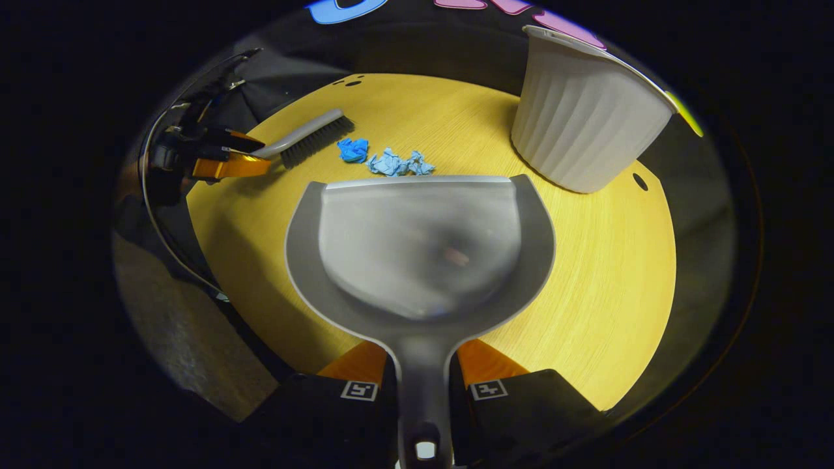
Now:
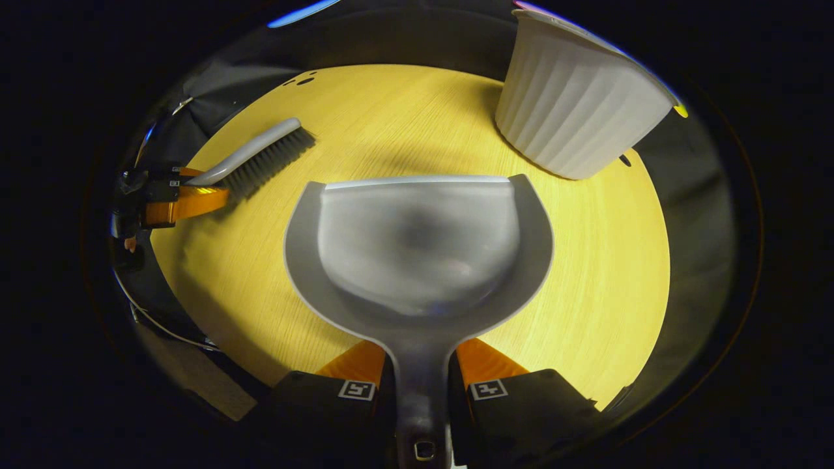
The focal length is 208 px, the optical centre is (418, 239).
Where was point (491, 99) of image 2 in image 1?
[511, 115]
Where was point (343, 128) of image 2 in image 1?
[379, 129]
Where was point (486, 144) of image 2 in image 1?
[499, 154]
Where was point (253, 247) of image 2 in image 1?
[286, 211]
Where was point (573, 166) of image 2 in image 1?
[575, 176]
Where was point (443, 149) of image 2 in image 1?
[459, 154]
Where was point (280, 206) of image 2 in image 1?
hidden
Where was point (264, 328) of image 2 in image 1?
[273, 276]
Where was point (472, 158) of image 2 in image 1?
[482, 163]
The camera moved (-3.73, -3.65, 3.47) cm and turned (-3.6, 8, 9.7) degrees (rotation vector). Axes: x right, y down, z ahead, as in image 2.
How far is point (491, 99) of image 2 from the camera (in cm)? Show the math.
Same point in image 1: (511, 115)
Lens distortion: too large to triangulate
Estimated depth ≈ 31.0 cm
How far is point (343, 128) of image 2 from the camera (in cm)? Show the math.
Same point in image 1: (379, 129)
Lens distortion: too large to triangulate
Estimated depth ≈ 26.3 cm
